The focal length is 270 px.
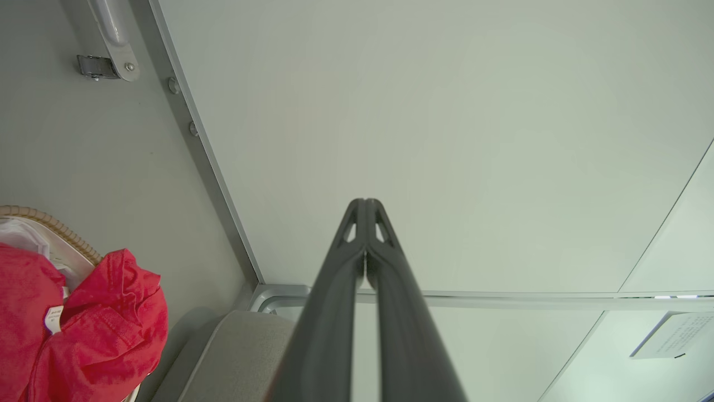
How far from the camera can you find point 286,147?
64.6cm

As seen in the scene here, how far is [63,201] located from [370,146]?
55.7 centimetres

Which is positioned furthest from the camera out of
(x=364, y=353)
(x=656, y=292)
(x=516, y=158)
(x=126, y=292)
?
(x=364, y=353)

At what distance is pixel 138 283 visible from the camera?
35.8 cm

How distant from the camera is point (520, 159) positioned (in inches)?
23.78

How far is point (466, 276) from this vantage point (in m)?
0.84

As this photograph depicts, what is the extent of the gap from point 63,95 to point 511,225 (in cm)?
95.8

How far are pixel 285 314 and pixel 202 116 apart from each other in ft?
2.49

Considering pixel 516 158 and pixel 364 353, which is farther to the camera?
pixel 364 353

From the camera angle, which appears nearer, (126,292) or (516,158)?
(126,292)

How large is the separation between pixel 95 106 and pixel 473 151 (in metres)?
0.74

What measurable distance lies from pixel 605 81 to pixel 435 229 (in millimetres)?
471

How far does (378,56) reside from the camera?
0.52 meters

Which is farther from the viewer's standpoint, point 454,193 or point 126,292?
point 454,193

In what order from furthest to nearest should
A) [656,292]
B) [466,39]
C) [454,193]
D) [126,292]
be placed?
1. [656,292]
2. [454,193]
3. [466,39]
4. [126,292]

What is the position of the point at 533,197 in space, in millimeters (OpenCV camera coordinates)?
(421, 20, 655)

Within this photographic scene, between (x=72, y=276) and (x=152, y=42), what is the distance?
51.0 centimetres

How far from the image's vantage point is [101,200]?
47.0 cm

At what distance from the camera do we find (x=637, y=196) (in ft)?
2.03

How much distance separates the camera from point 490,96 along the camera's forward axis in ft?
1.76

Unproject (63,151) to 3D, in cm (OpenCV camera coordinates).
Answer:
(-47.6, -6.2, 40.9)

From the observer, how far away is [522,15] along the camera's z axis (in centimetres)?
45.6

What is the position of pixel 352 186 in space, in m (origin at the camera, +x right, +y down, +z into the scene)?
(-0.017, -0.010, 0.689)
